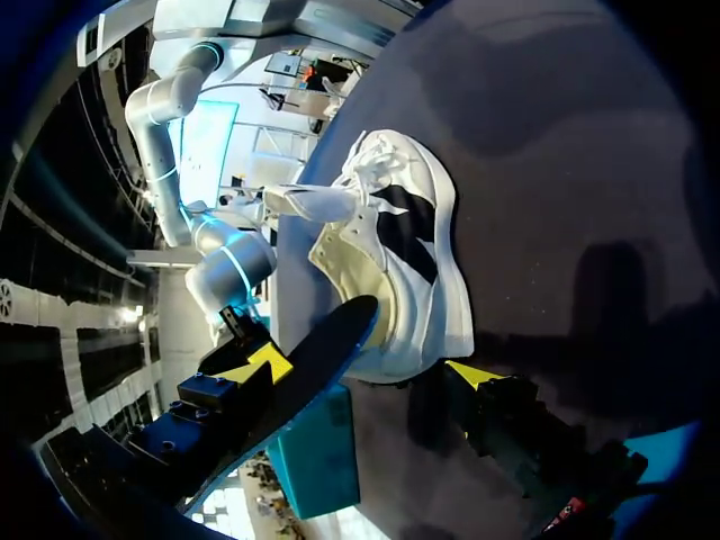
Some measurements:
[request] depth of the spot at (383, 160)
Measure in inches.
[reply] I'd say 8.4 in.
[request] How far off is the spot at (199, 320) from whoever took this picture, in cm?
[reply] Its depth is about 606.0 cm.
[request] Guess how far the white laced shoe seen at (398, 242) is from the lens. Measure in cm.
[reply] It's 18.5 cm away.
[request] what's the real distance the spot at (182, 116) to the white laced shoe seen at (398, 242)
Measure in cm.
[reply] About 57.1 cm apart.
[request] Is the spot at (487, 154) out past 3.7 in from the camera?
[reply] yes
